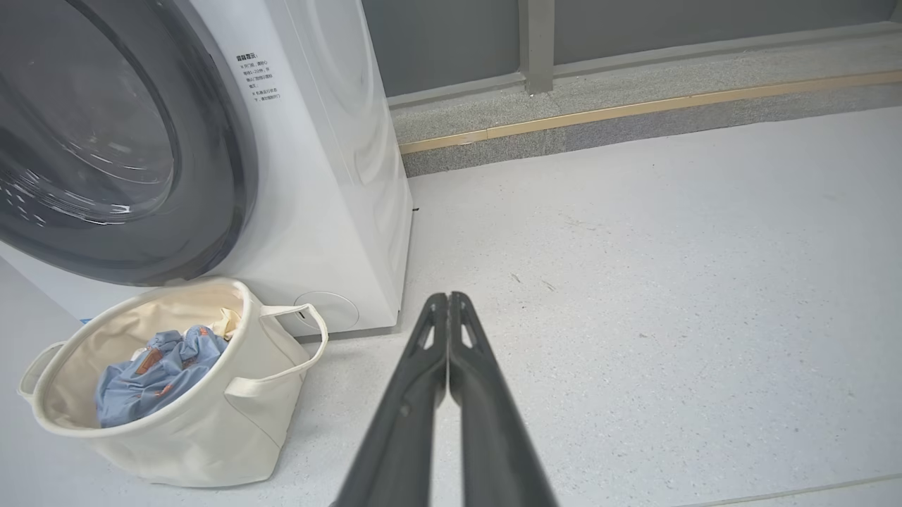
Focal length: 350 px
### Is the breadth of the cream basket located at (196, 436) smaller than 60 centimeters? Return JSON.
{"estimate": true}

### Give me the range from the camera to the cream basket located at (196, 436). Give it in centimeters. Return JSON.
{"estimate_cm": 39.5}

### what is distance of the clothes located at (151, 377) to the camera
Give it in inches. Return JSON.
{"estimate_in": 16.9}

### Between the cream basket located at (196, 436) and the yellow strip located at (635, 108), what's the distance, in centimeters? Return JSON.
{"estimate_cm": 123.1}

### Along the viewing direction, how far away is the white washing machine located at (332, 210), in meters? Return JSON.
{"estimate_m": 0.477}

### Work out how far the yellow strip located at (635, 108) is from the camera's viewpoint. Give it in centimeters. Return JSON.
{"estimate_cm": 101.9}

